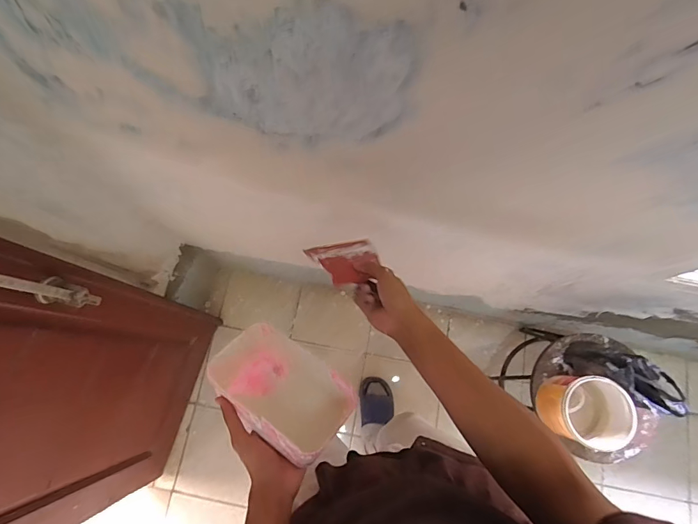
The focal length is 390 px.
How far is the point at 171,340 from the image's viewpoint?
1.204 m

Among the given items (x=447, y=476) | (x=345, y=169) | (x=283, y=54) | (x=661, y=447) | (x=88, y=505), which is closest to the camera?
(x=283, y=54)

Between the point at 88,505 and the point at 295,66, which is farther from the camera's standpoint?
the point at 88,505

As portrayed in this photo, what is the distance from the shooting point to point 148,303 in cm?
102.7

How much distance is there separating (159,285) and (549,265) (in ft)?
3.674

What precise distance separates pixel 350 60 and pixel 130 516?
1683mm

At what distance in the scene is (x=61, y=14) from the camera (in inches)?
16.14

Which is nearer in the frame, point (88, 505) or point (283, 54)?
point (283, 54)

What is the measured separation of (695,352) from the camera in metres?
1.464

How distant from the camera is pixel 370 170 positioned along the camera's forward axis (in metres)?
0.680

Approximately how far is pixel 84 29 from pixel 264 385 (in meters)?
0.492

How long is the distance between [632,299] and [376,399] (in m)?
0.866

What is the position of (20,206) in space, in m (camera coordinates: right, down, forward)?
(-0.594, -0.100, 0.706)

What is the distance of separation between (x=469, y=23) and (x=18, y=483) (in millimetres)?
1055

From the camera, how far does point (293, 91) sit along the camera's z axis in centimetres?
45.5

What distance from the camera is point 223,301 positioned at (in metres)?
1.581

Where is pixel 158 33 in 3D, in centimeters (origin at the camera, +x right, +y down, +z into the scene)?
(-19.9, -23.8, 40.7)

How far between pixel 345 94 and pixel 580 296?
0.907m

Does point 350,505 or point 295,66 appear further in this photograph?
point 350,505

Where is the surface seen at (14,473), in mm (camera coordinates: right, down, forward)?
(-631, 398, 736)

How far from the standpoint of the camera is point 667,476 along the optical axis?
4.461 feet

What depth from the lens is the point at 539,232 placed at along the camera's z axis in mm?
801

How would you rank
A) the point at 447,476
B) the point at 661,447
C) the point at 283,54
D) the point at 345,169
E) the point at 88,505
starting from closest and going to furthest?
the point at 283,54 < the point at 447,476 < the point at 345,169 < the point at 88,505 < the point at 661,447
